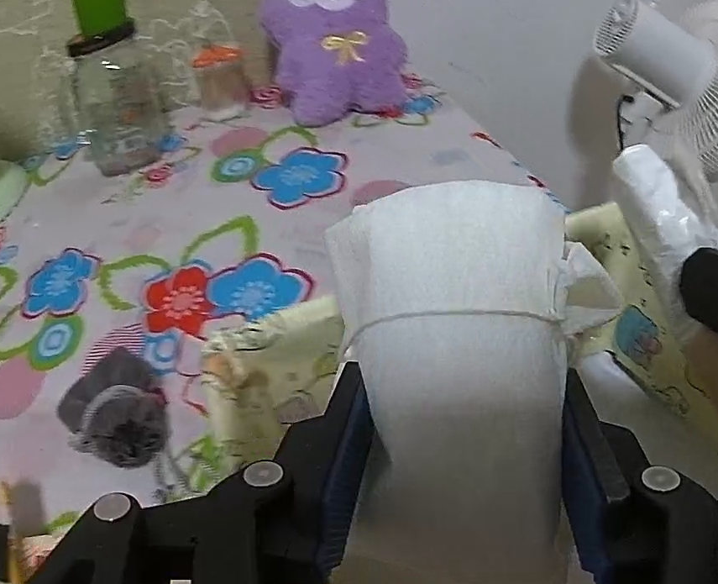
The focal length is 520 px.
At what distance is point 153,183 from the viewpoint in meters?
0.450

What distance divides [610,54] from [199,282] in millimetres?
546

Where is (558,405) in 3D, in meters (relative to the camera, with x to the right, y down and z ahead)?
(0.039, 0.023, 0.095)

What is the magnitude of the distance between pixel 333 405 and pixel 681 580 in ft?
0.225

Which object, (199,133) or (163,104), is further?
(163,104)

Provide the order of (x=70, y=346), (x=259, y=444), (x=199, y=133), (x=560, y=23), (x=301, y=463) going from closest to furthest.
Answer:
(x=301, y=463) → (x=259, y=444) → (x=70, y=346) → (x=199, y=133) → (x=560, y=23)

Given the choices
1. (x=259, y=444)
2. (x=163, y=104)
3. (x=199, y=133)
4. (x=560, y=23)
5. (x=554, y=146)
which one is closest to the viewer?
(x=259, y=444)

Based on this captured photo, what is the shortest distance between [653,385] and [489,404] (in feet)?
0.579

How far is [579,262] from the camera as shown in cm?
10.2

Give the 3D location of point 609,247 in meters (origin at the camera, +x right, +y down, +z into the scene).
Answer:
(0.107, -0.018, 0.203)

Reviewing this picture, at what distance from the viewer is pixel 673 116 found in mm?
573

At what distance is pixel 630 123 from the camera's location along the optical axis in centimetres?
59.5

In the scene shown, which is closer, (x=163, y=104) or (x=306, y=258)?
(x=306, y=258)

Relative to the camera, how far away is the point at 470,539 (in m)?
0.089

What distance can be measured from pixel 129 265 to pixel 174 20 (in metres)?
0.327

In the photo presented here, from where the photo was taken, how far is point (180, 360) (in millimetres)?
295

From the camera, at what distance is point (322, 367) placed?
0.610 ft

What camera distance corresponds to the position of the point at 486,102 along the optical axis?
27.50 inches

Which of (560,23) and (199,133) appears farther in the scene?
(560,23)

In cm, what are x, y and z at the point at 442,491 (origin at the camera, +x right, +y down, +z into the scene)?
(1.4, 3.7, 9.0)

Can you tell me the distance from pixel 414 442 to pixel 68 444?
25.2 cm

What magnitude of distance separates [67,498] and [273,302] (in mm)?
175

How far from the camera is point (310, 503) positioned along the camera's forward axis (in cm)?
7.6
